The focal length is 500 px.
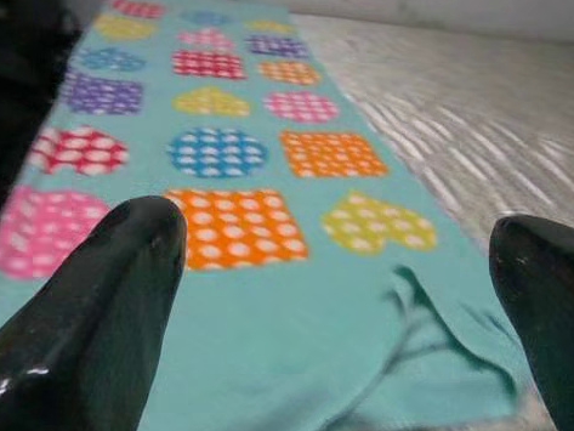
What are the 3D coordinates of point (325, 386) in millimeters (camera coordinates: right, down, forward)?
(26, 115, 336)

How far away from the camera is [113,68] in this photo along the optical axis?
0.822 meters

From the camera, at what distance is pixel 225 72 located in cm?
88.7

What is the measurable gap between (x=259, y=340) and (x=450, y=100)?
0.715 meters

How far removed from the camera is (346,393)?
0.332m

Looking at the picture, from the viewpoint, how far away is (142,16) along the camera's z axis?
3.526 ft

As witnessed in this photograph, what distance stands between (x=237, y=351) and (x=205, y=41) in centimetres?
79.1

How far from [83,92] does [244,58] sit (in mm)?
340

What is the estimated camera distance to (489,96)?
0.986 metres

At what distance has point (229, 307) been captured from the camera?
0.410m

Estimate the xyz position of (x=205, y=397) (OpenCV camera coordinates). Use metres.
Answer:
(-0.054, 0.122, 0.338)

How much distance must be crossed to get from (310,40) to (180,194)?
743 mm

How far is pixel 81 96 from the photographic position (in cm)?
72.0

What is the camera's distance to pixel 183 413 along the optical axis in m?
0.325

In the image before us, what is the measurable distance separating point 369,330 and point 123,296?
348 mm

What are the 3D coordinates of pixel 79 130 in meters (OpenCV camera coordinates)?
(-0.264, -0.108, 0.637)

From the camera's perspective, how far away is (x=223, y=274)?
1.450ft

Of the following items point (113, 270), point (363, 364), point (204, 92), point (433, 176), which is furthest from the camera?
point (204, 92)

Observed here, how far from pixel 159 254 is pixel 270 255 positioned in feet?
1.265

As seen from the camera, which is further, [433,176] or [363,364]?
[433,176]

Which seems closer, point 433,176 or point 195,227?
point 195,227

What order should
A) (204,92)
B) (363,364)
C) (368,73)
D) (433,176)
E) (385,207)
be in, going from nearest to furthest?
(363,364) → (385,207) → (433,176) → (204,92) → (368,73)
